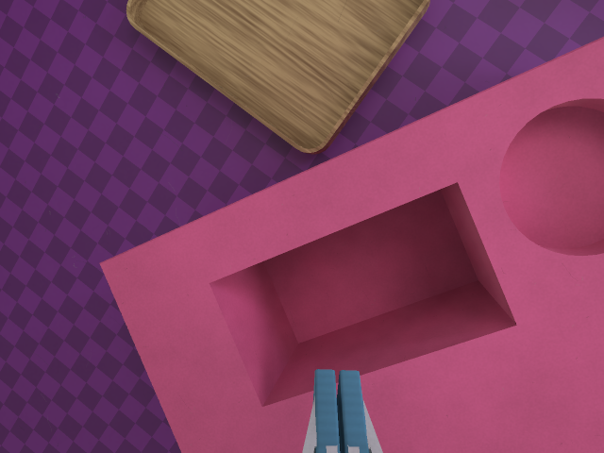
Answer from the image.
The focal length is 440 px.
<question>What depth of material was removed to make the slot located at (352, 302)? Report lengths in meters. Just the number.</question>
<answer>0.063</answer>
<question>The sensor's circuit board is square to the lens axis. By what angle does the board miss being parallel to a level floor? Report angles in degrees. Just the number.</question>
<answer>13</answer>
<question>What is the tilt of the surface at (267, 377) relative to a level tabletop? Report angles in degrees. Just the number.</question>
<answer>90</answer>
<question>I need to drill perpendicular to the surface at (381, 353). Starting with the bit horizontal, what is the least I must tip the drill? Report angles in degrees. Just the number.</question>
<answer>0</answer>
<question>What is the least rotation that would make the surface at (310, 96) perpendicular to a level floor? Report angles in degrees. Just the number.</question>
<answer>90</answer>
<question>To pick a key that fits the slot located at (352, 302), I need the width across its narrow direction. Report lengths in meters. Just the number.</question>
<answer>0.049</answer>
